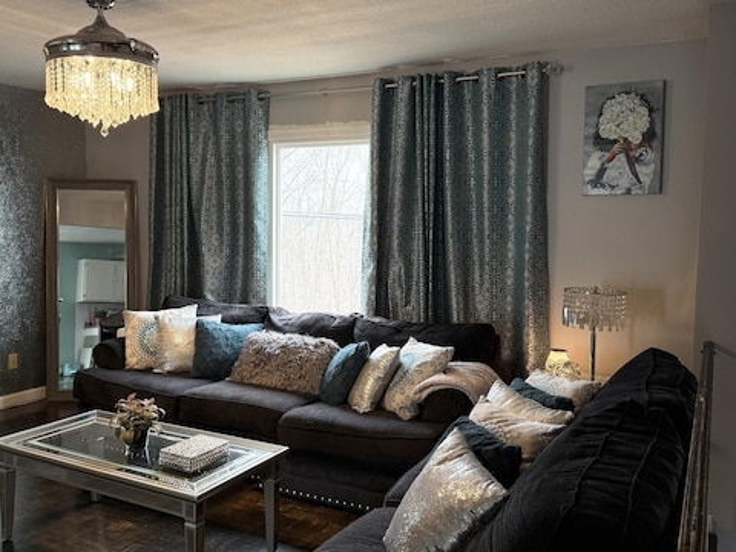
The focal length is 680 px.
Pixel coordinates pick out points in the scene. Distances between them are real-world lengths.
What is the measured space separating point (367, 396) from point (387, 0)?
1.98m

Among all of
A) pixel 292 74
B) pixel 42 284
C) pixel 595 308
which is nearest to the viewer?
pixel 595 308

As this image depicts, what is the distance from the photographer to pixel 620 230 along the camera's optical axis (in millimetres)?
3967

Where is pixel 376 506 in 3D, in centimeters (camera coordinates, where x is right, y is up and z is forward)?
(4, -115, 339)

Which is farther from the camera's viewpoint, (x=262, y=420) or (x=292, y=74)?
(x=292, y=74)

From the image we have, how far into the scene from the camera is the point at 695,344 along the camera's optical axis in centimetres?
321

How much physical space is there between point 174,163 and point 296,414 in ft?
8.63

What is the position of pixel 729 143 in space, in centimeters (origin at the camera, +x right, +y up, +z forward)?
(160, 59, 309)

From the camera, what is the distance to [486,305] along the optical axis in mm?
4272

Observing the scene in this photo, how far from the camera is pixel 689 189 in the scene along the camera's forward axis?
12.4ft

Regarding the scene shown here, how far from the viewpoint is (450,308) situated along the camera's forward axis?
4.39 metres

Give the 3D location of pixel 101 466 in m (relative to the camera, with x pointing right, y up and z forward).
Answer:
(-1.14, -0.82, 2.87)

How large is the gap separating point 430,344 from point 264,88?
2354 millimetres

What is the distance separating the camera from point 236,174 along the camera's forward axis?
5.10 metres

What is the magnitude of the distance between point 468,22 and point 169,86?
2758 mm

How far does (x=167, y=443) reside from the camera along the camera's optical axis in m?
3.21

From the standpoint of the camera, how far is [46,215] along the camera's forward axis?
5.46 metres

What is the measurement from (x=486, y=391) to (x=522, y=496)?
209 centimetres

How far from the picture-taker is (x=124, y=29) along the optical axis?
139 inches

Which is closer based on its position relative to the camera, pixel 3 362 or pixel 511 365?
pixel 511 365

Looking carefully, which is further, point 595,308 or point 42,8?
point 595,308

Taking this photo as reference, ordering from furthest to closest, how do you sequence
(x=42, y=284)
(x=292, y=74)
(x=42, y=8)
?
(x=42, y=284) > (x=292, y=74) > (x=42, y=8)

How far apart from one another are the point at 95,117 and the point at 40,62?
181 cm
